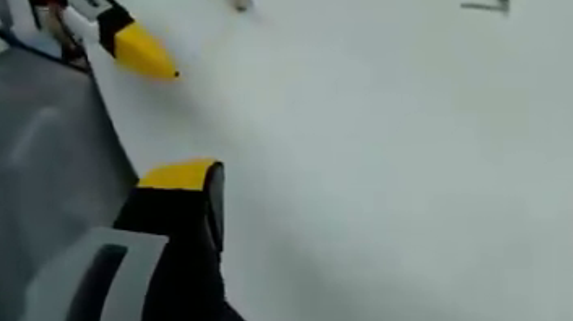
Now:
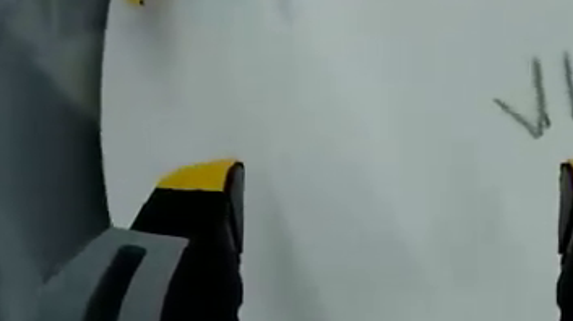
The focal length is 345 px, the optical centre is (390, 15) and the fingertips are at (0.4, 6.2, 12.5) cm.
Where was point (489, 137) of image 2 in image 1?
[465, 32]
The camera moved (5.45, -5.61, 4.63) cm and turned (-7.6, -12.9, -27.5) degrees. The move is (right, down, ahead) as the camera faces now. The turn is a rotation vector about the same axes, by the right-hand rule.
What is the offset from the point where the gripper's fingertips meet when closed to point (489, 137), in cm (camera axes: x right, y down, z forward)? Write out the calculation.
In image 1: (465, 32)
Lens distortion: too large to triangulate
Depth ≈ 19.6 cm
Right of the camera ≈ 6.1 cm
Down from the camera ≈ 7.5 cm
Offset = (right, down, depth) - fingertips = (6.1, 7.5, 19.6) - (0.4, 6.2, 12.5) = (5.7, 1.3, 7.1) cm
Between the fingers? no
